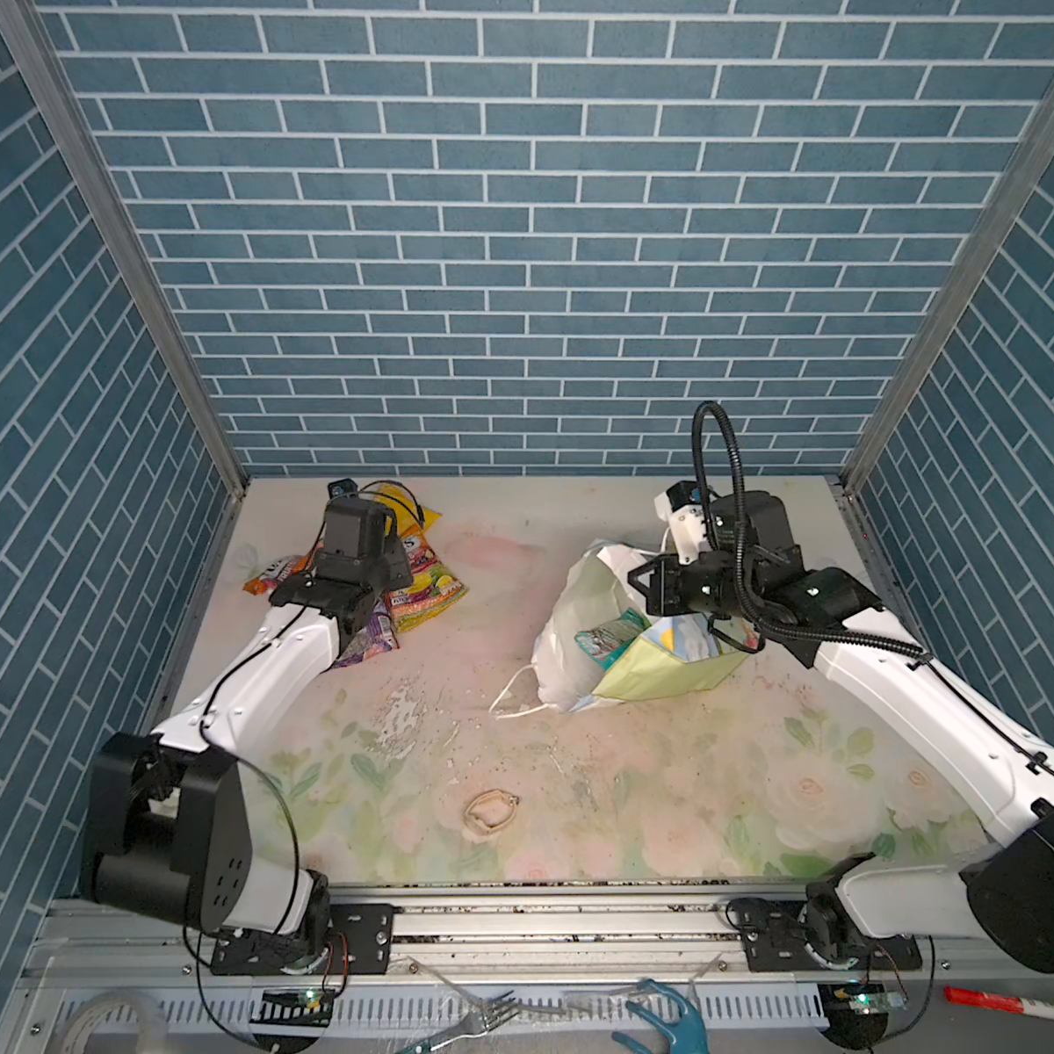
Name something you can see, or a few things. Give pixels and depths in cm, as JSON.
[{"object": "aluminium base rail", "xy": [482, 931], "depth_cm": 76.9}, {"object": "beige rubber band", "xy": [477, 827], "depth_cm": 82.0}, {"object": "white corrugated hose", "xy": [139, 1006], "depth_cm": 70.4}]
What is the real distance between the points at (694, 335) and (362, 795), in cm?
85.9
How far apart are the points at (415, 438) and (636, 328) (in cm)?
44.8
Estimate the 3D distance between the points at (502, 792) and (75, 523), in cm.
65.4
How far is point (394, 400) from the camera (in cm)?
115.5
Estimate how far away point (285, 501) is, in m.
1.241
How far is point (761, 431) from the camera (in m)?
1.203
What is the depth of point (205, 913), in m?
0.432
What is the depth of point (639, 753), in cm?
90.6
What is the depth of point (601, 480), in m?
1.260
